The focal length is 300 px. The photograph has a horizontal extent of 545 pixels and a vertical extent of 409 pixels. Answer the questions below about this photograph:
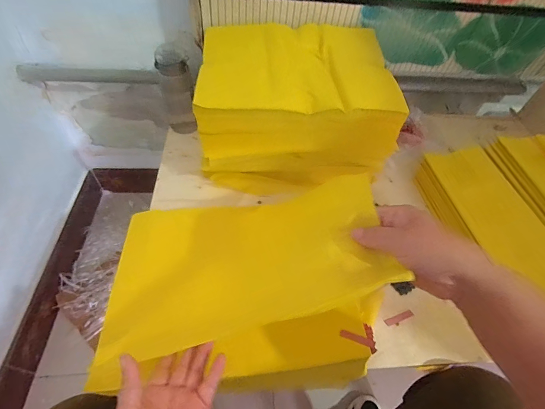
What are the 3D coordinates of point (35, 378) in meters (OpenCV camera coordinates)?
(-0.596, 0.437, 0.746)

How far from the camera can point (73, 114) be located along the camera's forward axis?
0.88 metres

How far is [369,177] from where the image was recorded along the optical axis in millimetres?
640

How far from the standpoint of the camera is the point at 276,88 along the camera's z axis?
51.1 cm

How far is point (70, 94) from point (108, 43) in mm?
197

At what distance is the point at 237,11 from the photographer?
62.4 centimetres

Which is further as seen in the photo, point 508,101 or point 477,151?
point 508,101

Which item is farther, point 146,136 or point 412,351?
point 146,136

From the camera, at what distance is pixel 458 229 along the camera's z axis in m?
0.55

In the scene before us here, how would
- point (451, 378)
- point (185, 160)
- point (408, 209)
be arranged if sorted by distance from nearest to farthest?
point (408, 209) → point (451, 378) → point (185, 160)

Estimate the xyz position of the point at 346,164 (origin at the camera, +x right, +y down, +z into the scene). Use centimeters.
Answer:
(15.0, -8.0, 60.0)

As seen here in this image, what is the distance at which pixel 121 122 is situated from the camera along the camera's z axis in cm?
92.2

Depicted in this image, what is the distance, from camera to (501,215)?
525mm

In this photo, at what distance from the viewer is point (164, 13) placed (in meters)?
0.70

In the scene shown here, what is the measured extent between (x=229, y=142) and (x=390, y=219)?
13.13 inches

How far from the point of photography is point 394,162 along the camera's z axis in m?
0.68

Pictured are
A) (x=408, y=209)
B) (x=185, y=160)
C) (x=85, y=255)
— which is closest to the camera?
(x=408, y=209)

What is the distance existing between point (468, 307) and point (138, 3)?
0.85 meters

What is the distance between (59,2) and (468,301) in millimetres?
965

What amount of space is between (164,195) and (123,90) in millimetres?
424

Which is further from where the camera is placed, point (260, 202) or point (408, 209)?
point (260, 202)

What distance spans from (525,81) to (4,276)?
1.45 meters

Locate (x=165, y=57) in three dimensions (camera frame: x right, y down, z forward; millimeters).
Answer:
(-224, -307, 618)
